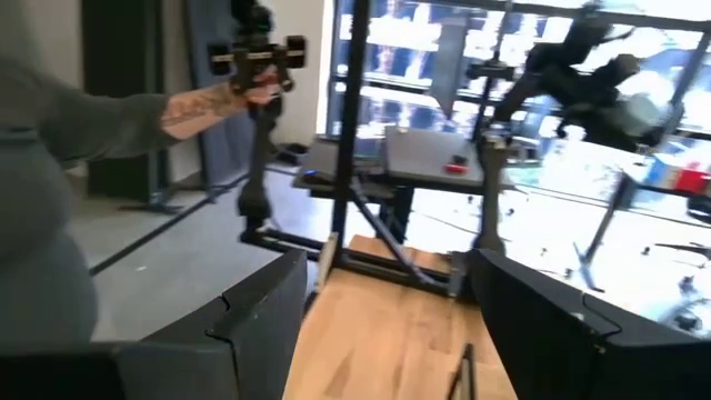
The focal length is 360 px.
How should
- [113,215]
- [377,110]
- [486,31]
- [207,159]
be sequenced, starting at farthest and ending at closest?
[377,110] → [486,31] → [207,159] → [113,215]

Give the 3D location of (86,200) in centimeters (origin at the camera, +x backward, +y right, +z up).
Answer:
(-267.3, -207.5, -0.5)

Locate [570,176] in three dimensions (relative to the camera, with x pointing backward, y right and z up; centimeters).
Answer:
(-361.3, 210.0, 24.0)

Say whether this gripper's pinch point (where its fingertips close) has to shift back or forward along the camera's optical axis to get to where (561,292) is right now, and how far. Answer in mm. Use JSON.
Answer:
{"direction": "back", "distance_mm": 35}

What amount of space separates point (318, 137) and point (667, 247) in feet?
10.246

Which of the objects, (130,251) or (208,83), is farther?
(208,83)

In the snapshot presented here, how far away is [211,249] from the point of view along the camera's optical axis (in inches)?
92.41

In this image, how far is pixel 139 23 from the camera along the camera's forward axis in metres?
2.362

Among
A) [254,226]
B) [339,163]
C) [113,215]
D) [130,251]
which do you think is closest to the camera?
[339,163]

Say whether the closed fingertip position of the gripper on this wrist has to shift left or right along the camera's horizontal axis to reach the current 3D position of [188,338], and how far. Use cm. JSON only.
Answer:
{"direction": "left", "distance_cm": 3.9}

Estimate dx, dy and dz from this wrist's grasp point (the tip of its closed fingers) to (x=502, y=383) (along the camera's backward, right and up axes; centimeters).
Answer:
(-41.2, 19.4, -25.0)

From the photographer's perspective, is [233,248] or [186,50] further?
[186,50]

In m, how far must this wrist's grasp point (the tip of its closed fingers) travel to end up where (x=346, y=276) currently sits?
0.850

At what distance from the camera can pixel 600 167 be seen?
3.500m

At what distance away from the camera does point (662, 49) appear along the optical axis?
3163 mm

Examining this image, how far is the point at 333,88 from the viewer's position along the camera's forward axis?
3.959m

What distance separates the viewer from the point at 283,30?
362.4 cm

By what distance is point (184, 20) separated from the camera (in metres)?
2.548

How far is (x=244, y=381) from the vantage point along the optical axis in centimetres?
6.2

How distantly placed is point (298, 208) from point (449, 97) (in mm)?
2058

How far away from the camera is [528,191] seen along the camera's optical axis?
3764mm

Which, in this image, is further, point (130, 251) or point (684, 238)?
point (684, 238)

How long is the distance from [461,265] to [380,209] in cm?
40.9

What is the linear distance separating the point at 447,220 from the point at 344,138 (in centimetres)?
237.9

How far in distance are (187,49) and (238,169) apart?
45.64 inches

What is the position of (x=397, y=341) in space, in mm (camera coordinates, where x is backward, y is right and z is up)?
(-760, 73, -300)

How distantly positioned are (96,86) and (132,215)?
3.123 feet
